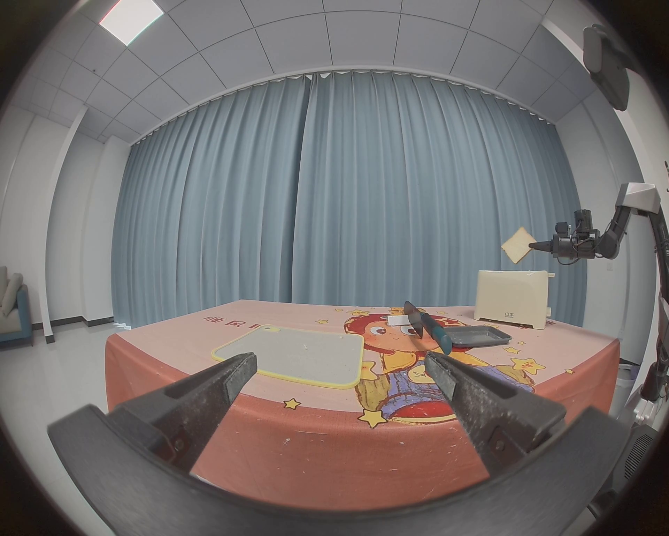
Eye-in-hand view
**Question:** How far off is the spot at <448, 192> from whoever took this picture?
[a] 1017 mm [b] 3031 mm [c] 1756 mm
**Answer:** [a] 1017 mm

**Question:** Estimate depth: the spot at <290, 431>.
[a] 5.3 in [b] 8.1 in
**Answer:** [a] 5.3 in

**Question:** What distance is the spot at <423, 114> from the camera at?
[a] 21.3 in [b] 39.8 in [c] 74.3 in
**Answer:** [b] 39.8 in

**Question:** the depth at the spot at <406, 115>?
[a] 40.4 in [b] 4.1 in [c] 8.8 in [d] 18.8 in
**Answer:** [a] 40.4 in

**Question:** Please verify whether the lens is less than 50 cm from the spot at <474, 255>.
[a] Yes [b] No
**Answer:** [b] No

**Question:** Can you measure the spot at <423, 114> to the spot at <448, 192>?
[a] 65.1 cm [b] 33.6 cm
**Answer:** [a] 65.1 cm

